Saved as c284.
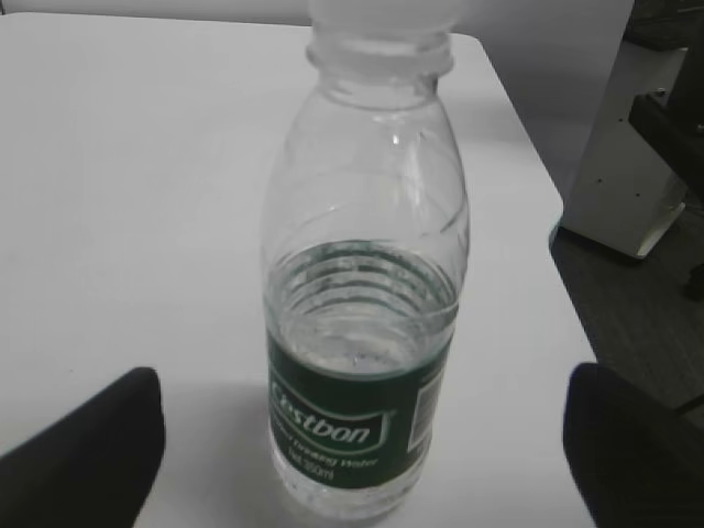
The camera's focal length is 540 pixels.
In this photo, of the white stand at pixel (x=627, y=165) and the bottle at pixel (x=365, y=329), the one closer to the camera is the bottle.
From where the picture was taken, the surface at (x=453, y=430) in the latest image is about 225 mm away.
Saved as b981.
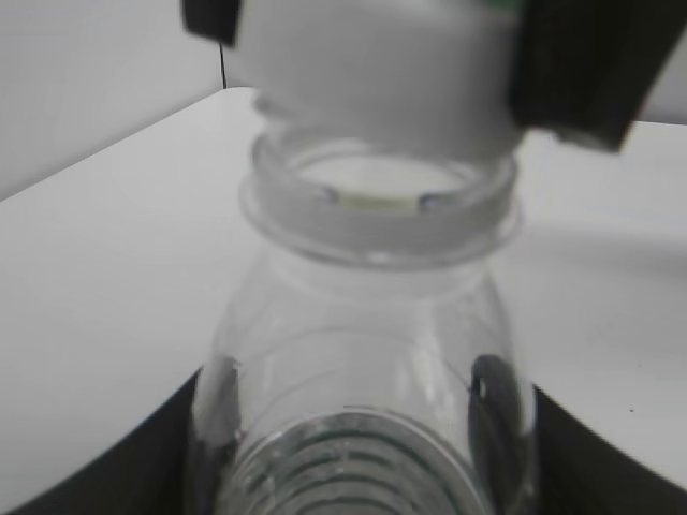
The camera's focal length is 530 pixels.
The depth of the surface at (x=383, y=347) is 270 mm.
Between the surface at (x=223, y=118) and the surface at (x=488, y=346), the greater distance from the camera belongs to the surface at (x=223, y=118).
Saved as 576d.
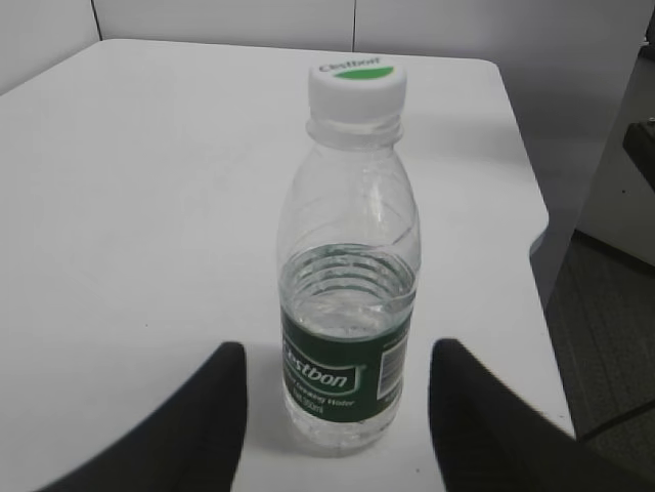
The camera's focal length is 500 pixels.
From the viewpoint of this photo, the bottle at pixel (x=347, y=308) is 189 mm away.
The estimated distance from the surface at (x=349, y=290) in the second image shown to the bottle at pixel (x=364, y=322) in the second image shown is 31 mm.
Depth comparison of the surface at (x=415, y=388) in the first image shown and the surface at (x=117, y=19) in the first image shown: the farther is the surface at (x=117, y=19) in the first image shown.
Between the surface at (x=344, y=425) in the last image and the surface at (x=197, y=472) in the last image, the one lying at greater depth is the surface at (x=344, y=425) in the last image.
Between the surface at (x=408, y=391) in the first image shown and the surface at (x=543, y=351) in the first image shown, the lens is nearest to the surface at (x=408, y=391) in the first image shown.
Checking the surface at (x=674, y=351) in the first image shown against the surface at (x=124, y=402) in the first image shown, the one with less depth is the surface at (x=124, y=402) in the first image shown.
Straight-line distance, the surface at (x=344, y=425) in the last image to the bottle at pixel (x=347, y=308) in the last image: 68 mm.
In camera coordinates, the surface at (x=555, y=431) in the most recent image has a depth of 81 mm.
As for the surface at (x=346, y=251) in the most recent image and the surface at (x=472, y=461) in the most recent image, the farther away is the surface at (x=346, y=251) in the most recent image.
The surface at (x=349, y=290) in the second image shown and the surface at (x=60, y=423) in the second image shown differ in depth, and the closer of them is the surface at (x=60, y=423) in the second image shown.
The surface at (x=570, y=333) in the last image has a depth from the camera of 1122 mm.
